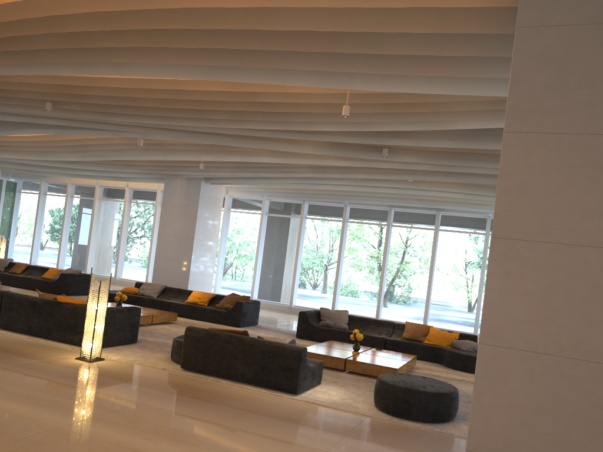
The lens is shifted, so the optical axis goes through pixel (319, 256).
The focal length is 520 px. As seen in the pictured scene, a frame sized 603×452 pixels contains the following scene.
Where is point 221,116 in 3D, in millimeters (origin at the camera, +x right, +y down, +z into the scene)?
(-1466, -2088, 7822)

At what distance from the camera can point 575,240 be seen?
2.90m

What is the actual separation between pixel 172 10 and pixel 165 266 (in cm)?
1049

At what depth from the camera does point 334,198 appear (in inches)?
606

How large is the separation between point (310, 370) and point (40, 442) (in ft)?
10.6

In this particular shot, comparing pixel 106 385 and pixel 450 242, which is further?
pixel 450 242

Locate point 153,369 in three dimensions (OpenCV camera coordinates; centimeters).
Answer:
(-213, 145, 670)

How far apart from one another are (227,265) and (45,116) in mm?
8623

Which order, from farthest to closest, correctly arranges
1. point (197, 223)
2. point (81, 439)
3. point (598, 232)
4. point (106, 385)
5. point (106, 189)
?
1. point (106, 189)
2. point (197, 223)
3. point (106, 385)
4. point (81, 439)
5. point (598, 232)

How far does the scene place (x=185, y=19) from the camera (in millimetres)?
5172

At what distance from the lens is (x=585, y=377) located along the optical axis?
2.85 meters

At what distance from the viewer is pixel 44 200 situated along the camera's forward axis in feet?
66.5

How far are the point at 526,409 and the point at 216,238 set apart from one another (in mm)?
13545

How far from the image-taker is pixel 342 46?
5.08 meters

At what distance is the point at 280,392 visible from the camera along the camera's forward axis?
6.27 meters

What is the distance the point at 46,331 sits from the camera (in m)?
7.62

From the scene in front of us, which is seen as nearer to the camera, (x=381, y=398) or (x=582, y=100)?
(x=582, y=100)

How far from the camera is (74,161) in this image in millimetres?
15005

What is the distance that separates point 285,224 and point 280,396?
10.8 m

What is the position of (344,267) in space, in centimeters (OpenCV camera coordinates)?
(75, 34, 1583)

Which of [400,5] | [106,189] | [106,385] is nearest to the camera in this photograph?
[400,5]

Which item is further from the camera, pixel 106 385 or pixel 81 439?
pixel 106 385

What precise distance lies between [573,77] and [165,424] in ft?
13.7
